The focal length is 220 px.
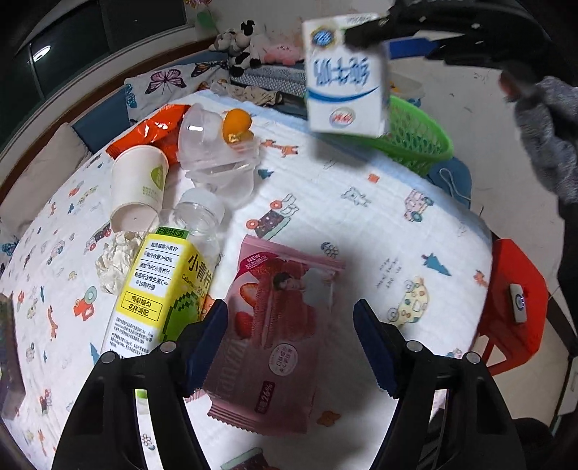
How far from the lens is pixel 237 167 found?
0.190 m

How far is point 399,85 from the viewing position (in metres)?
0.667

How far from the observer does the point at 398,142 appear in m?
0.416

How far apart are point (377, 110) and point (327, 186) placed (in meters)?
0.097

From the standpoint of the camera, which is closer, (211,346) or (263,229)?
(211,346)

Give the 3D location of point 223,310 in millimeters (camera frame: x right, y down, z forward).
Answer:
(-32, 32, 104)

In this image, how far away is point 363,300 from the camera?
10.2 centimetres

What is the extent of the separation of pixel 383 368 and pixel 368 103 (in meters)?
0.166

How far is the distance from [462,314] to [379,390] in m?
0.097

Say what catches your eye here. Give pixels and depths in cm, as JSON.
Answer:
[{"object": "patterned bedsheet", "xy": [397, 253], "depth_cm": 17.3}, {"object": "white paper cup", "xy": [139, 188], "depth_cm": 16.3}, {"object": "orange wrapper", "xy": [155, 134], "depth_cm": 18.7}, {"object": "pink snack wrapper", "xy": [277, 326], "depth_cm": 12.4}, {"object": "yellow label", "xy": [162, 285], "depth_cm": 11.0}, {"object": "basket", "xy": [418, 144], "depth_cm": 36.5}]

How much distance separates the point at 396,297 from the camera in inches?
6.03

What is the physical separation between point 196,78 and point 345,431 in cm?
134.5

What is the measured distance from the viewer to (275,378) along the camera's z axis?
108 mm

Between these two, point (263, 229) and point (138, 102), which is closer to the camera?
point (263, 229)

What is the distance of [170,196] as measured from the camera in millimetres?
223

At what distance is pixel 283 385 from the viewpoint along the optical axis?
107mm

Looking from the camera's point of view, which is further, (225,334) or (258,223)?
(258,223)

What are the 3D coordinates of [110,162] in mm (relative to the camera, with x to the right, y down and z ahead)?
(-335, -157, 296)
